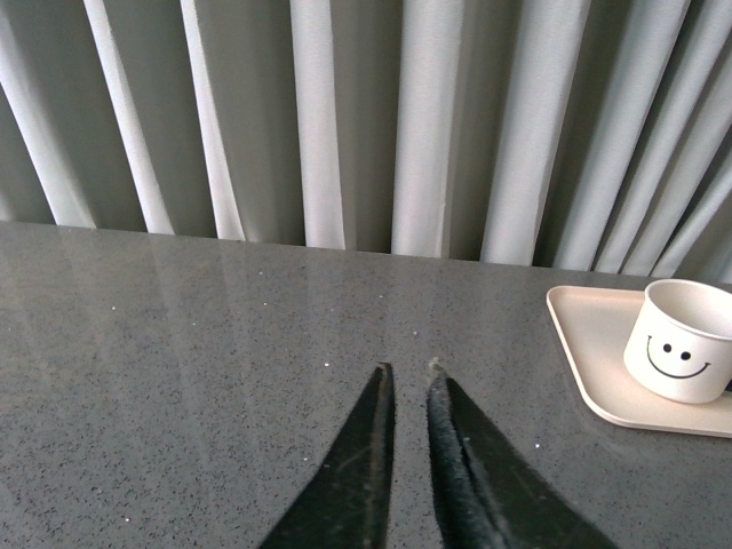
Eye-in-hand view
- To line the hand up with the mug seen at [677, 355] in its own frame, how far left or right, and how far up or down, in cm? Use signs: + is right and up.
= 26.6, -18.6
